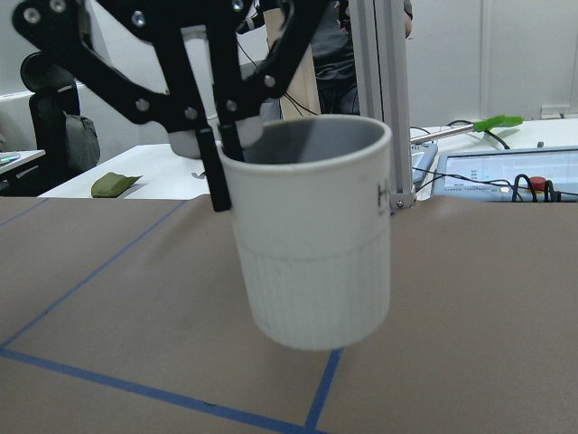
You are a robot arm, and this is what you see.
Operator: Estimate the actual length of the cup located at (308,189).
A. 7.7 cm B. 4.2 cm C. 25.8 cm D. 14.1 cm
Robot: D.
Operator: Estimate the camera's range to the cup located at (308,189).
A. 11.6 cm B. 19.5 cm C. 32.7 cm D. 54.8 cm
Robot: B.
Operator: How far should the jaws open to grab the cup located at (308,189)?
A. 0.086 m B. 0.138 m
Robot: A.
